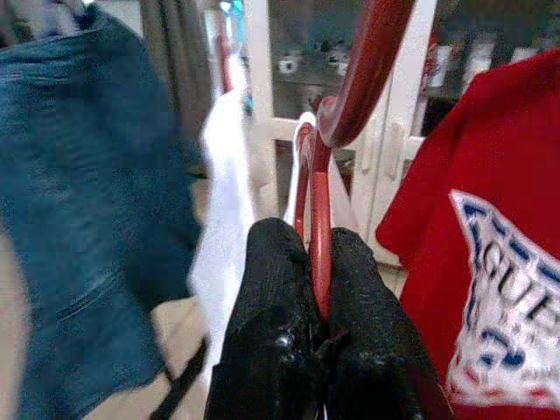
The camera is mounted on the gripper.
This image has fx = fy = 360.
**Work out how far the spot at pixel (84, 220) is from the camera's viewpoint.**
11.9 in

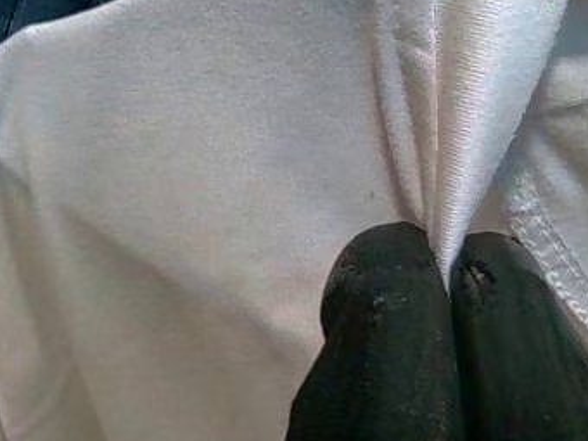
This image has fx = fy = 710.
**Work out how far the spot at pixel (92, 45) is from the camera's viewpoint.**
5.2 in

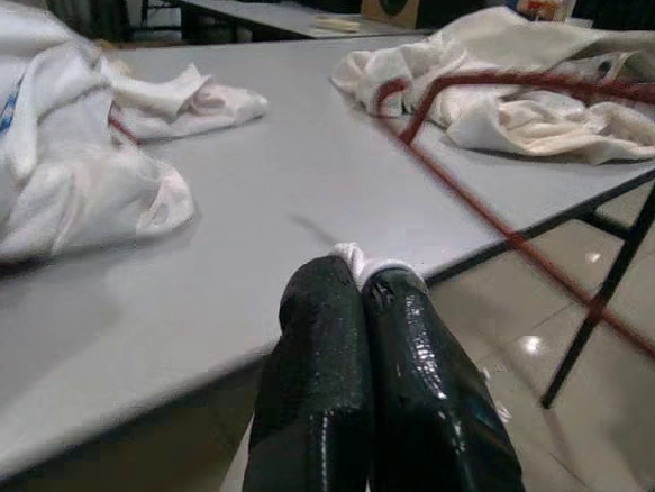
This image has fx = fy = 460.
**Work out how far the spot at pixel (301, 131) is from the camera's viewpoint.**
19.5 in

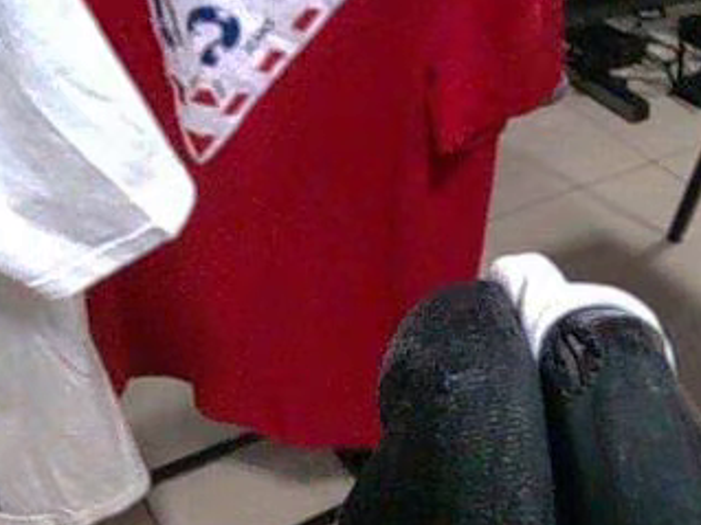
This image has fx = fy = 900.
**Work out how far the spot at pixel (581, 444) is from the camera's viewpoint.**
2.7 in

